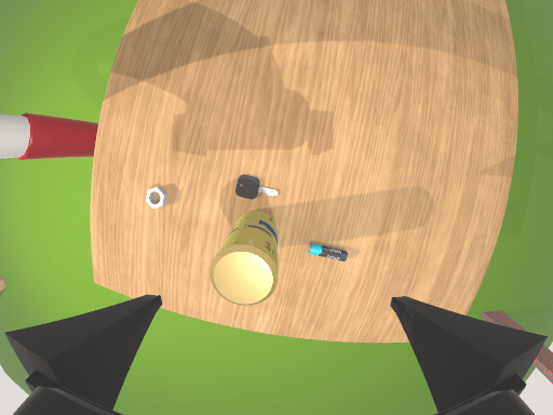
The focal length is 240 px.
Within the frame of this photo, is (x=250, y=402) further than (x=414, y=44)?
Yes

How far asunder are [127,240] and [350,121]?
35.1 cm

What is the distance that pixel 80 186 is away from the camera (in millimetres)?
999

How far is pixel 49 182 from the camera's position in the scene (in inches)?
39.00

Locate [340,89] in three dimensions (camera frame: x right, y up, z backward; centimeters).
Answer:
(8.1, 14.9, -27.2)

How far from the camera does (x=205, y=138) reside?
0.930ft

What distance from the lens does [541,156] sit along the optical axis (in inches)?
37.63

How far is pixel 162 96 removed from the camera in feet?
0.892

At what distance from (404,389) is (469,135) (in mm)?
1930

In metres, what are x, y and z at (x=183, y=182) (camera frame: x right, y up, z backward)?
(-0.120, 0.033, -0.293)

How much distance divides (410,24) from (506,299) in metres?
2.070

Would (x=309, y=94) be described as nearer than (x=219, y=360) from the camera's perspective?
Yes

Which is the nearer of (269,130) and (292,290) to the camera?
(269,130)

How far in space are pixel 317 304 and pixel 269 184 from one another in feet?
0.603

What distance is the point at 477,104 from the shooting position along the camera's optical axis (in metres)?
0.269

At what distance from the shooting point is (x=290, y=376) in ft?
3.993

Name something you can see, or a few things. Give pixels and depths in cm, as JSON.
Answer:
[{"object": "can", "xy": [247, 260], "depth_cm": 17.1}, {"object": "key", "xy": [252, 187], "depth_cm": 29.1}, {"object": "battery", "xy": [327, 252], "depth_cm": 29.6}, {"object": "nut", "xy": [151, 197], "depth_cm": 29.0}]

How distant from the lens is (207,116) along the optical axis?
0.912ft
